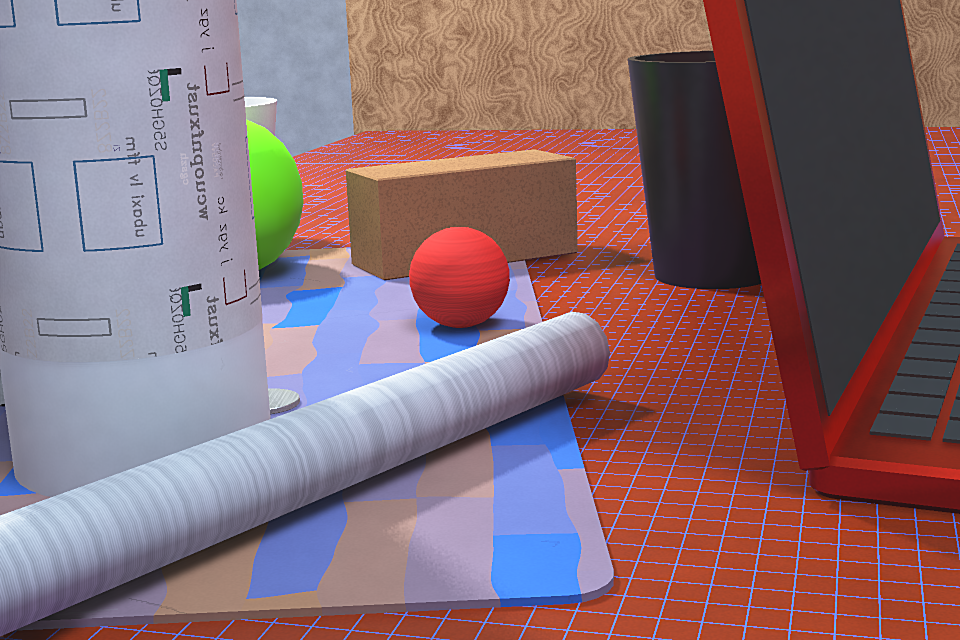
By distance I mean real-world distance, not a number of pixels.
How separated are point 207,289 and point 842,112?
0.21 m

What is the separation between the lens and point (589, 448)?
1.315 feet

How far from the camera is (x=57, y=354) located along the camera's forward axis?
0.36 meters

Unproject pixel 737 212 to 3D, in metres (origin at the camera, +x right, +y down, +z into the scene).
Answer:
(0.111, -0.046, 0.576)

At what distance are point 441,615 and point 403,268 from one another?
0.34 meters

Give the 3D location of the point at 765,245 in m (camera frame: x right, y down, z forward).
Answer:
(0.073, -0.019, 0.345)

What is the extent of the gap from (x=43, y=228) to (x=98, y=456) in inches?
2.51

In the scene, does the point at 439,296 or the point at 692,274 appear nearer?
the point at 439,296

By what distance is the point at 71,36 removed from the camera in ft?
1.11

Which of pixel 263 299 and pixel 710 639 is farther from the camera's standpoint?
pixel 263 299

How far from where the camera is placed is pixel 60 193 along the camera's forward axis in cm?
34.7

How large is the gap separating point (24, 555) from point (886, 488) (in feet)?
0.69

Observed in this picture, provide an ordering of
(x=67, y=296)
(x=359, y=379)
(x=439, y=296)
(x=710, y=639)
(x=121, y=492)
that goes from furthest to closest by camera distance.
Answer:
(x=439, y=296) → (x=359, y=379) → (x=67, y=296) → (x=121, y=492) → (x=710, y=639)

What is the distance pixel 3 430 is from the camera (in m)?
0.43

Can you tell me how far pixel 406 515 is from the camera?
35.1 centimetres

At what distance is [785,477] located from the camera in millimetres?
372

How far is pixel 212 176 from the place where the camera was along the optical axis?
0.36m

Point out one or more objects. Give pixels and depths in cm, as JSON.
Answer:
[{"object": "ball", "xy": [459, 277], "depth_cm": 51.1}, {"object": "box", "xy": [462, 195], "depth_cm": 62.9}]
